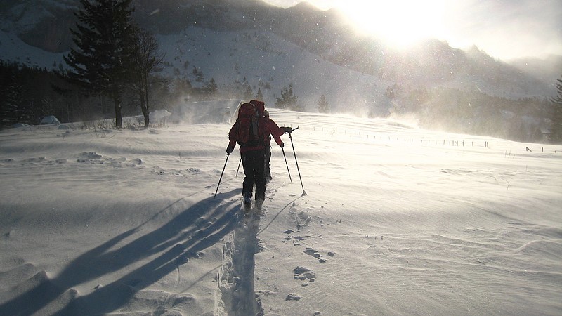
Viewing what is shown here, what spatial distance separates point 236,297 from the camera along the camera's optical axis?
2.16 meters

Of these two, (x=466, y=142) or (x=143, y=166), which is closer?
(x=143, y=166)

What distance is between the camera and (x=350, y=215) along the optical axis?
3.67 m

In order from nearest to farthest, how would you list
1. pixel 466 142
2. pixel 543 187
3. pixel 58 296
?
1. pixel 58 296
2. pixel 543 187
3. pixel 466 142

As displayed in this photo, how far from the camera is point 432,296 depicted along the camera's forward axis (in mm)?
2062

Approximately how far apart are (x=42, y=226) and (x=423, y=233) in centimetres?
475

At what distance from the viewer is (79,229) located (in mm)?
3059

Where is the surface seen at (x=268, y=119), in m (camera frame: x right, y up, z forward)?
(-0.23, 0.69, 4.41)

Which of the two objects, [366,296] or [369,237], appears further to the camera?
[369,237]

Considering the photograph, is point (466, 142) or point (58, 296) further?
point (466, 142)

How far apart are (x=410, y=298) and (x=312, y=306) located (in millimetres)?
817

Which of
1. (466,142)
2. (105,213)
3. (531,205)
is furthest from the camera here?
(466,142)

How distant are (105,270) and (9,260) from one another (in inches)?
36.3

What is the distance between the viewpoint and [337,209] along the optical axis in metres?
3.87

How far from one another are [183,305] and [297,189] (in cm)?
325

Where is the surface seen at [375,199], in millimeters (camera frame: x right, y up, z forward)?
(1674, -728, 4422)

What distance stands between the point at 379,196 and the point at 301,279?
2.86 metres

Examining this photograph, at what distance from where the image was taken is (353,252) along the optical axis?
8.90 ft

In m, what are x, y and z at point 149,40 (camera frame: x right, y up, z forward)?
(-9.91, 8.90, 18.88)

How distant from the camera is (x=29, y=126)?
797 inches

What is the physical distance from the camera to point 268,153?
5168 mm

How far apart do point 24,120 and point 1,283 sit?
2256 inches

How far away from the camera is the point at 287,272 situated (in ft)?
7.90
